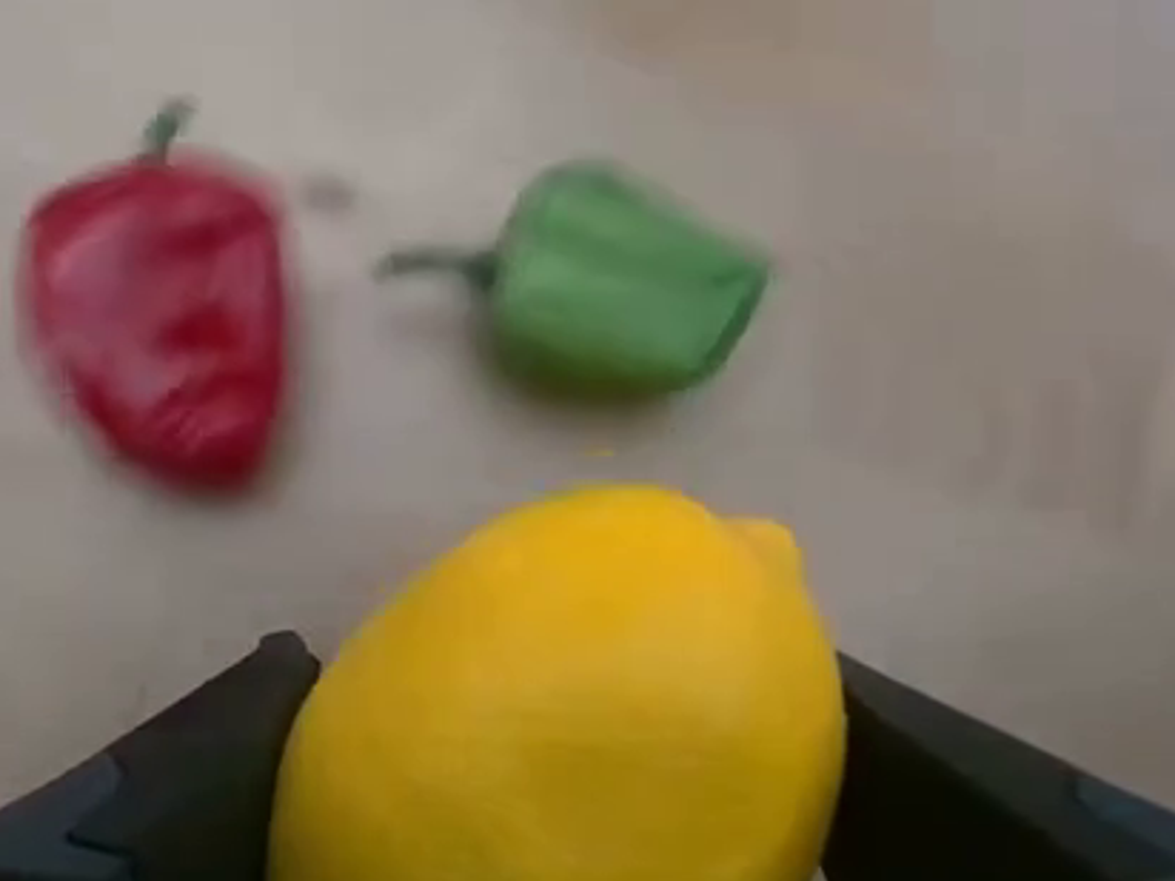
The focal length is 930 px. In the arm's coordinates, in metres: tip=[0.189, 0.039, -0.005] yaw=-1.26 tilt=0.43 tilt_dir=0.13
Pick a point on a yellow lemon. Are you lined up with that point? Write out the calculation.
Yellow lemon: pixel (560, 768)
Spot straight below the gripper: (572, 676)
Error right in the image ≈ -0.008 m
Error up in the image ≈ -0.004 m
Image right, in the arm's axes = (cos(yaw), sin(yaw)) = (cos(-1.26), sin(-1.26)) = (0.306, -0.952)
Image up, in the arm's axes = (-sin(yaw), cos(yaw)) = (0.952, 0.306)
Move = error right · image right + error up · image up = -0.008 · (0.306, -0.952) + (-0.004) · (0.952, 0.306) = (-0.006, 0.006) m
New position = tip + move = (0.189, 0.039) + (-0.006, 0.006) = (0.183, 0.045) m
Length of the move = √((-0.006)² + 0.006²) = 0.008 m
Lined up (within 0.02 m)? 0.008 < 0.02, so yes
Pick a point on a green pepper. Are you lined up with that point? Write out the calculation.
Green pepper: pixel (611, 275)
Spot straight below the gripper: (572, 676)
Error right in the image ≈ 0.003 m
Error up in the image ≈ 0.045 m
Image right, in the arm's axes = (cos(yaw), sin(yaw)) = (cos(-1.26), sin(-1.26)) = (0.306, -0.952)
Image up, in the arm's axes = (-sin(yaw), cos(yaw)) = (0.952, 0.306)
Move = error right · image right + error up · image up = 0.003 · (0.306, -0.952) + 0.045 · (0.952, 0.306) = (0.044, 0.011) m
New position = tip + move = (0.189, 0.039) + (0.044, 0.011) = (0.233, 0.050) m
Length of the move = √(0.044² + 0.011²) = 0.045 m
Lined up (within 0.02 m)? 0.045 ≥ 0.02, so no
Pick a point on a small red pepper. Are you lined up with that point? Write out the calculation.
Small red pepper: pixel (158, 309)
Spot straight below the gripper: (572, 676)
Error right in the image ≈ -0.046 m
Error up in the image ≈ 0.040 m
Image right, in the arm's axes = (cos(yaw), sin(yaw)) = (cos(-1.26), sin(-1.26)) = (0.306, -0.952)
Image up, in the arm's axes = (-sin(yaw), cos(yaw)) = (0.952, 0.306)
Move = error right · image right + error up · image up = -0.046 · (0.306, -0.952) + 0.040 · (0.952, 0.306) = (0.024, 0.056) m
New position = tip + move = (0.189, 0.039) + (0.024, 0.056) = (0.213, 0.095) m
Length of the move = √(0.024² + 0.056²) = 0.061 m
Lined up (within 0.02 m)? 0.061 ≥ 0.02, so no
